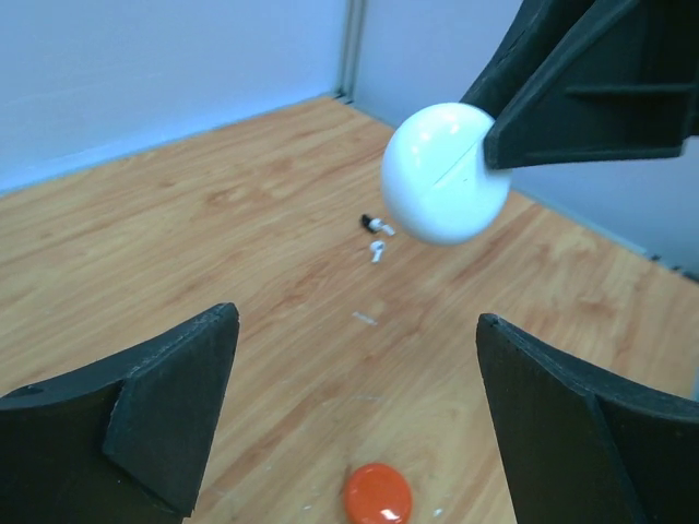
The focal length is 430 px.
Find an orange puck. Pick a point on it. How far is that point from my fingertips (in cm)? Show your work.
Where the fingertips would meet: pixel (354, 319), depth: about 14.9 cm
Orange puck: pixel (377, 491), depth: about 29.9 cm
Ahead = object depth - fingertip depth = 29.9 - 14.9 = 15.0 cm
Right of the fingertips: about 1.6 cm
Down from the fingertips: about 14.1 cm
Distance = sqrt(ahead^2 + right^2 + down^2) = sqrt(15.0^2 + 1.6^2 + 14.1^2) = 20.6 cm
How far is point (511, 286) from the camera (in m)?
0.507
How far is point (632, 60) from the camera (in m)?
0.149
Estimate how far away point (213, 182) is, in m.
0.570
